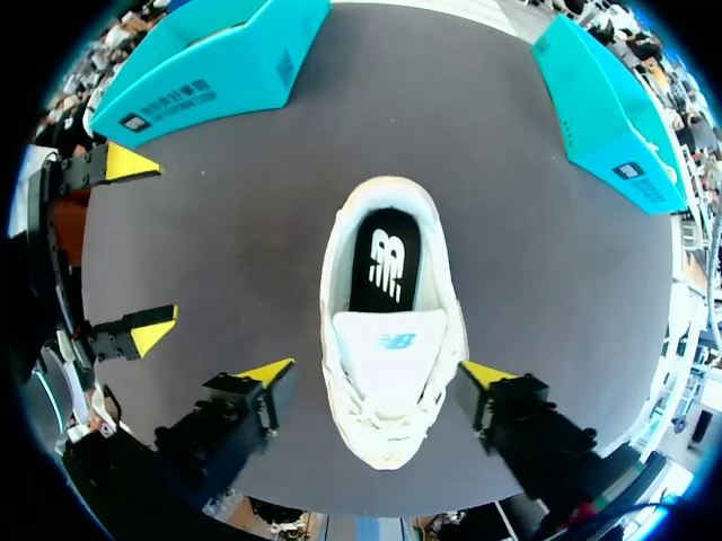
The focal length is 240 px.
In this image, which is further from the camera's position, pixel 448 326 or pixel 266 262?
pixel 266 262

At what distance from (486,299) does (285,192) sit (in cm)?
25.3

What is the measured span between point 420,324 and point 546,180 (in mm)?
282

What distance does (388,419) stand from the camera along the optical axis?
164 mm

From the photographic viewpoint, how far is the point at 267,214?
235 millimetres

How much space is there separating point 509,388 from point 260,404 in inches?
3.53

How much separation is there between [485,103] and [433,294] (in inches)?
11.15

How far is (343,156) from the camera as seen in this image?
0.770 feet

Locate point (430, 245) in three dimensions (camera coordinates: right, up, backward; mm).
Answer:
(36, 22, -155)

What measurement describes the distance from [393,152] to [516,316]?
0.239 m

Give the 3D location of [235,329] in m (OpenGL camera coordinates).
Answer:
(-0.167, -0.062, -0.240)

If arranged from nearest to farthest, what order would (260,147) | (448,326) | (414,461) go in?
1. (448,326)
2. (260,147)
3. (414,461)

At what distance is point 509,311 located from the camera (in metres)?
0.250

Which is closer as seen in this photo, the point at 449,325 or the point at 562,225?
the point at 449,325

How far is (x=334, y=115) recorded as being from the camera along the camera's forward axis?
9.10 inches

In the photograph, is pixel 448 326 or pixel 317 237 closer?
pixel 448 326

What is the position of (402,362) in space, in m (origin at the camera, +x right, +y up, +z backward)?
(0.016, -0.054, -0.143)

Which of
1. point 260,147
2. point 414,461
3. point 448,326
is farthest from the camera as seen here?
point 414,461

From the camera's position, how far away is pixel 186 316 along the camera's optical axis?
237 millimetres

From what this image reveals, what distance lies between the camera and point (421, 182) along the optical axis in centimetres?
23.9

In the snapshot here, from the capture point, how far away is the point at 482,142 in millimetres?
239

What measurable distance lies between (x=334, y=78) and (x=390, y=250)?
0.251 metres

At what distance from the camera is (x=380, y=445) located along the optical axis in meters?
0.173
